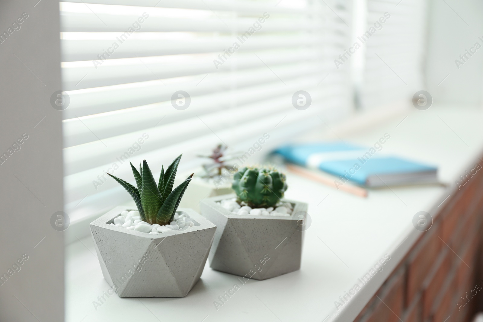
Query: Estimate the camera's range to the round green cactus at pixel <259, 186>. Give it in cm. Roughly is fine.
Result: roughly 56 cm
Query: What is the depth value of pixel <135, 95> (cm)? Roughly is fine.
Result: roughly 67 cm
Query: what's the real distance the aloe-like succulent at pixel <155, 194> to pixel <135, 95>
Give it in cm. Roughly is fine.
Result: roughly 19 cm
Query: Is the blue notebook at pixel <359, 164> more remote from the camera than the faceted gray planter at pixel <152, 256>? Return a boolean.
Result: true
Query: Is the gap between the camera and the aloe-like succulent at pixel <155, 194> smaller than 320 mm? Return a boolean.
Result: false
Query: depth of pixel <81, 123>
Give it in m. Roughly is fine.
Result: roughly 0.62 m
